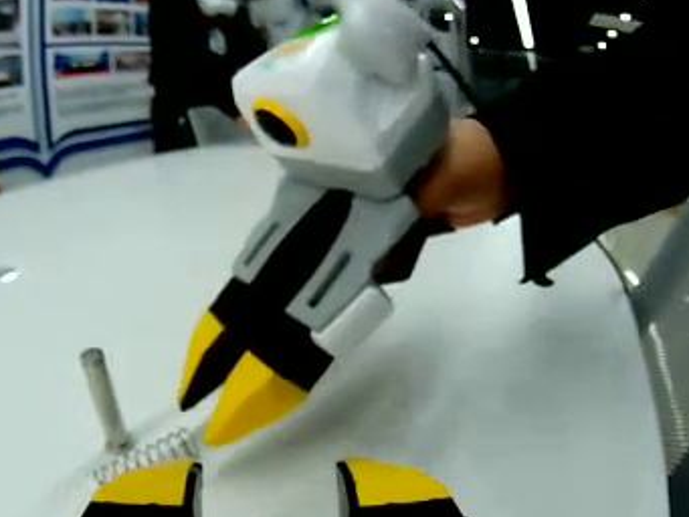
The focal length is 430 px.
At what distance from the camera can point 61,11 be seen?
5.366 feet

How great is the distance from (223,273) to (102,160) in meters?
2.256

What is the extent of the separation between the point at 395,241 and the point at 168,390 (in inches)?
6.35

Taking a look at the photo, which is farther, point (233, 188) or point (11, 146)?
point (11, 146)

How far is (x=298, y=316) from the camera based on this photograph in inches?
6.64

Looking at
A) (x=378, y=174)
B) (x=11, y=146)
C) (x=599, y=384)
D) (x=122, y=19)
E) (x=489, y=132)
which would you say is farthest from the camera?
(x=122, y=19)

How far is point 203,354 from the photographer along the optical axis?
0.185 m

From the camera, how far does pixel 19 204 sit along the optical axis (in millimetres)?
655

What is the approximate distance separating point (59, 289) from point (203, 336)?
24.7 centimetres

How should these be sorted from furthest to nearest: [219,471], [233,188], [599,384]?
[233,188] → [599,384] → [219,471]

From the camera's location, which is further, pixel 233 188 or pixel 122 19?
pixel 122 19

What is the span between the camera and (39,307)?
0.984 ft

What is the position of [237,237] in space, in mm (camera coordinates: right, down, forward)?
(-125, -25, 490)

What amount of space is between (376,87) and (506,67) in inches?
174.47

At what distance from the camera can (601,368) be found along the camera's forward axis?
0.263 m

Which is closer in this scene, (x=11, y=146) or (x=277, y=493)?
(x=277, y=493)

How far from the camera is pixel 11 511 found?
4.92 inches

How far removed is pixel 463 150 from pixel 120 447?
219mm

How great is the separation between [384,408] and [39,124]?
2322 mm

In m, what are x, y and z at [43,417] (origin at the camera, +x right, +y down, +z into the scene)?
(-0.168, 0.093, 0.188)

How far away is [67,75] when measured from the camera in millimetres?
1800

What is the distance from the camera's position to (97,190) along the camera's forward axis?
74.1 centimetres

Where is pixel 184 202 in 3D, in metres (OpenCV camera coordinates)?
(-0.250, -0.089, 0.638)
